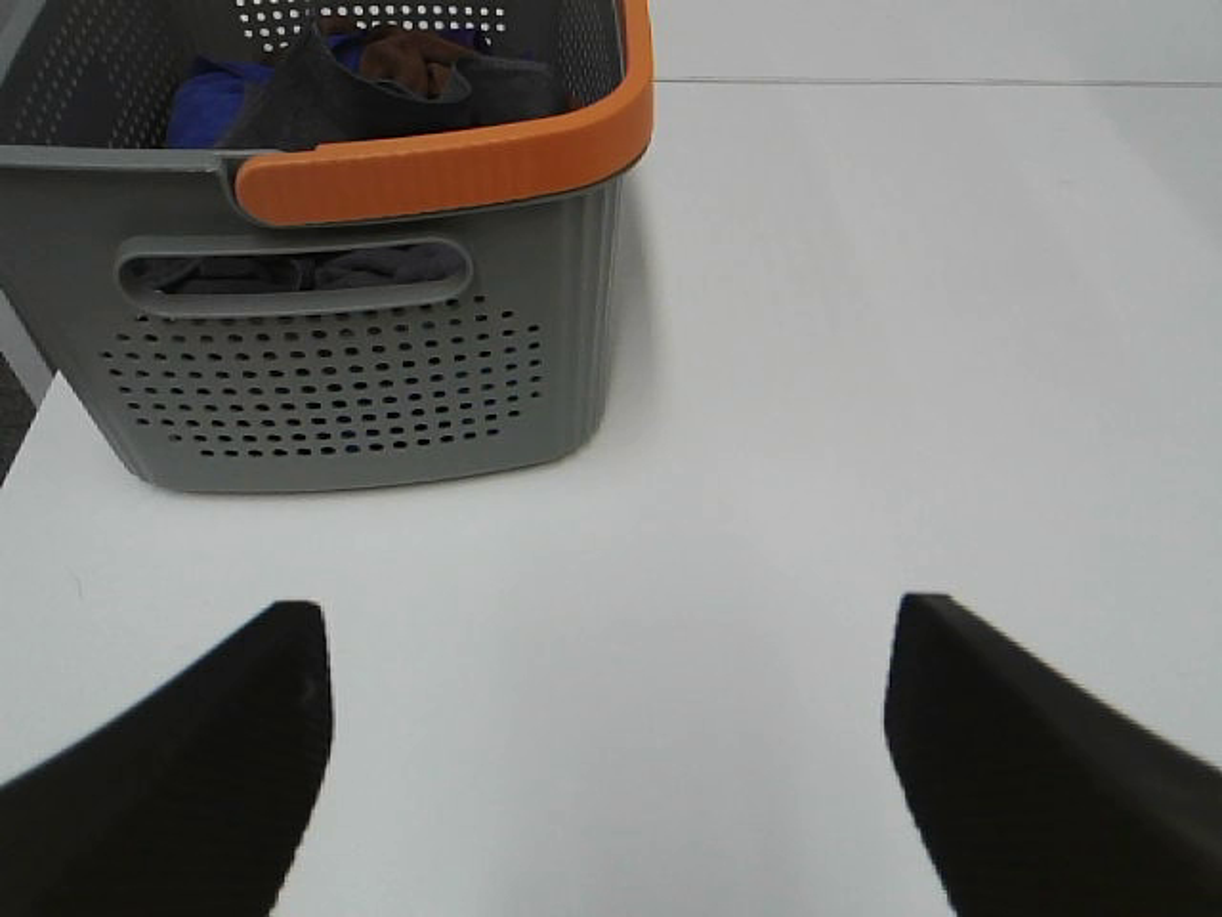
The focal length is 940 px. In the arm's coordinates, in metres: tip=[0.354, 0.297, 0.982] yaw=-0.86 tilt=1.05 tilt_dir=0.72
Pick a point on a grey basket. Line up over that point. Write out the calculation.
Grey basket: pixel (361, 390)
Spot straight below the gripper: below the picture
Gap right in the picture: about -0.098 m
Gap up in the picture: about 0.200 m
Picture right, in the arm's axes = (cos(yaw), sin(yaw)) = (cos(-0.86), sin(-0.86)) = (0.652, -0.758)
Picture up, in the arm's axes = (-sin(yaw), cos(yaw)) = (0.758, 0.652)
Move = gap right * picture right + gap up * picture up = -0.098 * (0.652, -0.758) + 0.200 * (0.758, 0.652) = (0.088, 0.205) m
New position = tip + move = (0.354, 0.297) + (0.088, 0.205) = (0.442, 0.502) m
Distance to move = sqrt(0.088^2 + 0.205^2) = 0.223 m
Lined up before the move (within 0.02 m)? 0.223 >= 0.02, so no
